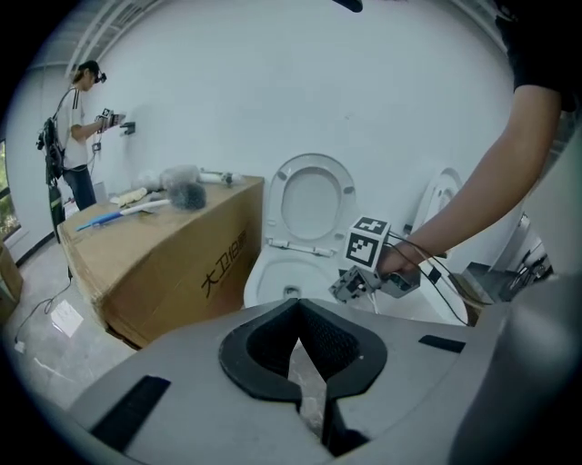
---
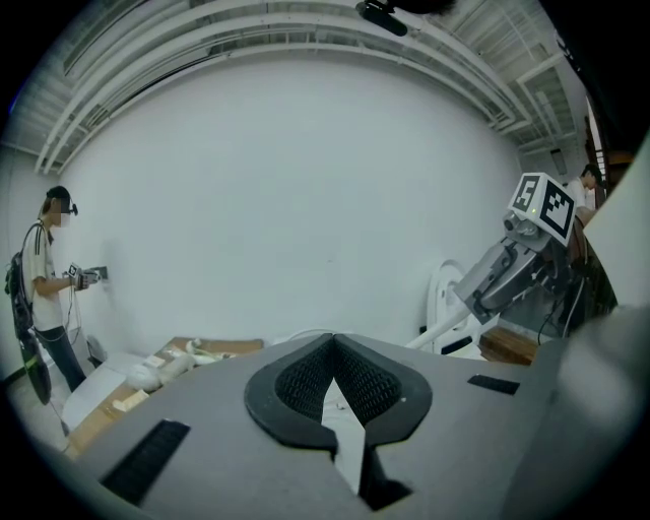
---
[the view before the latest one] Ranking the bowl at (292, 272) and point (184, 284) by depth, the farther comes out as the bowl at (292, 272).
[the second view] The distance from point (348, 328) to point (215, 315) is 75 centimetres.
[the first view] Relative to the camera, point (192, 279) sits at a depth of 31 centimetres.
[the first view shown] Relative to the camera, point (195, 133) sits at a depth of 67 centimetres.
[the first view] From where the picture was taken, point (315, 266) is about 64 centimetres away.
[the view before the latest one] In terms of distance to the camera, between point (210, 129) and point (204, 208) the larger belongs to point (210, 129).
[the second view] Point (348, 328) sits 81 centimetres from the camera.
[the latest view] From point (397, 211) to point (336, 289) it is 57 centimetres.
